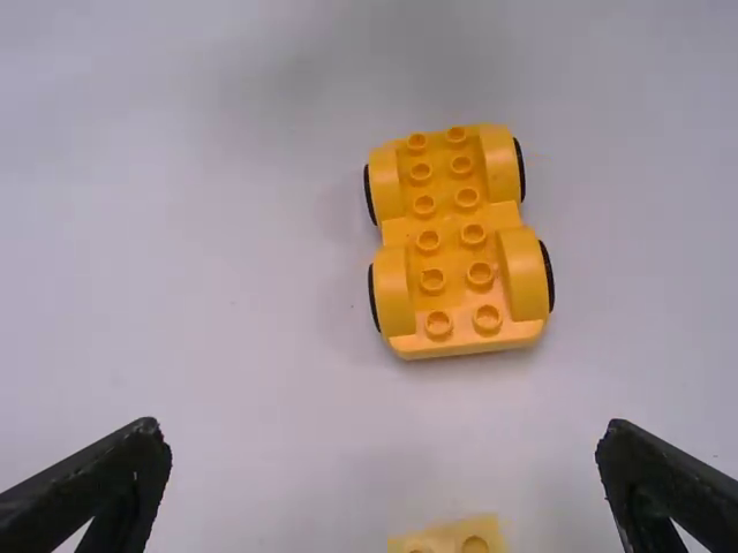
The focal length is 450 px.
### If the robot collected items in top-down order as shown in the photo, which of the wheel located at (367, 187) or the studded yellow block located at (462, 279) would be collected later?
the studded yellow block

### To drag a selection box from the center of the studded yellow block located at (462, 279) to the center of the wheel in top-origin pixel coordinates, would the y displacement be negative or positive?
negative

